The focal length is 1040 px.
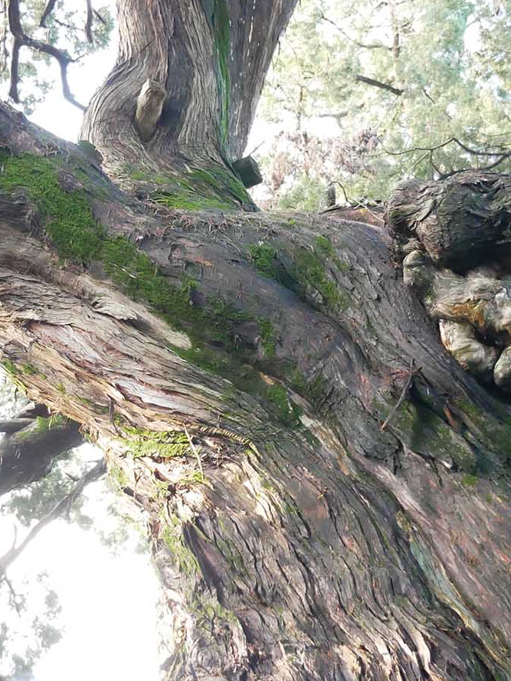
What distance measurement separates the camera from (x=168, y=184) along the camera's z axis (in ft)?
14.9

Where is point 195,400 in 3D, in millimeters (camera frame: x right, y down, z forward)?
(-198, 196, 3392)

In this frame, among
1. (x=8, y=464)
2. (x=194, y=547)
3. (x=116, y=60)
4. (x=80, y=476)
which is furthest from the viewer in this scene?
(x=80, y=476)

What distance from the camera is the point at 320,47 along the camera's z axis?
966cm

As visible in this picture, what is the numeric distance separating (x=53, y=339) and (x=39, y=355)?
4.8 inches

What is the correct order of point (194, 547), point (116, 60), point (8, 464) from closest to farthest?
point (194, 547) < point (116, 60) < point (8, 464)

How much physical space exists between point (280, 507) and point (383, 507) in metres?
0.30

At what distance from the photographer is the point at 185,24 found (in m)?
5.42

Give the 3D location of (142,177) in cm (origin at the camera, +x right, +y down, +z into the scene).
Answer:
(-50, -72, 460)

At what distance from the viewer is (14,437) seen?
661cm

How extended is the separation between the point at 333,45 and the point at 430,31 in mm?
904

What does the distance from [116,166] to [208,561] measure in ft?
7.09

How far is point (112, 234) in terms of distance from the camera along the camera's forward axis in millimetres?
3761

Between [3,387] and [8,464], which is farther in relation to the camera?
[3,387]

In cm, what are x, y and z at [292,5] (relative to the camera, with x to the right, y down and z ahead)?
(21, -198, 623)

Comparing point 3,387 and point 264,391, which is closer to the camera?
point 264,391

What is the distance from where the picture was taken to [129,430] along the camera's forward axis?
363 cm

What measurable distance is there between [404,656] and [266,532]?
60 centimetres

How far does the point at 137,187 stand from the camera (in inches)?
172

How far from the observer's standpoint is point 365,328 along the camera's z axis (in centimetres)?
356

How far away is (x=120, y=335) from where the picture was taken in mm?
3544

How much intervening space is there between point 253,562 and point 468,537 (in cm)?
63

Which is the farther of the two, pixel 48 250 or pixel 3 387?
pixel 3 387
